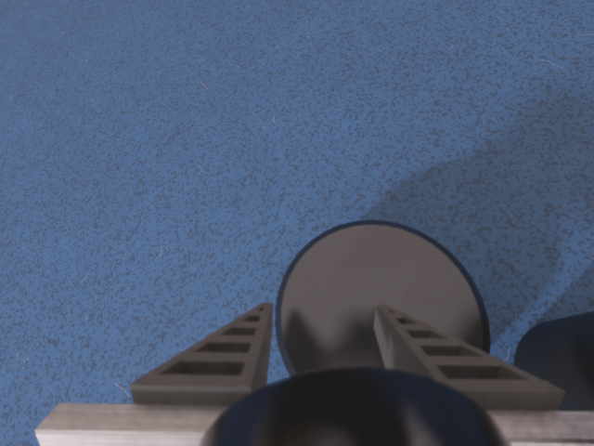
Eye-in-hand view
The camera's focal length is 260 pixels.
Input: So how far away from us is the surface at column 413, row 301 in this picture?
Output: 10.4 cm
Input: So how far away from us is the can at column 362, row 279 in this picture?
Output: 11.1 cm
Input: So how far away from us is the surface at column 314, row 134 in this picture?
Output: 18.9 cm
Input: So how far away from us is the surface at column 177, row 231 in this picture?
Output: 18.4 cm
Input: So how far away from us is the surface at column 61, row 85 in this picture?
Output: 28.8 cm
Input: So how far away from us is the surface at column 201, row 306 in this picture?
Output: 16.0 cm
